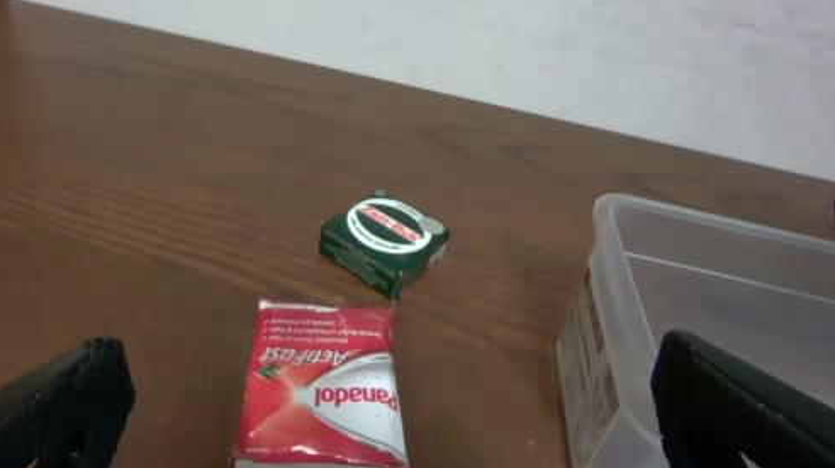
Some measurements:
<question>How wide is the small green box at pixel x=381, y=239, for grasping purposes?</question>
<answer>About 6.2 centimetres.</answer>
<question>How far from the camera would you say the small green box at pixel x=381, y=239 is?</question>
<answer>About 34.4 centimetres.</answer>
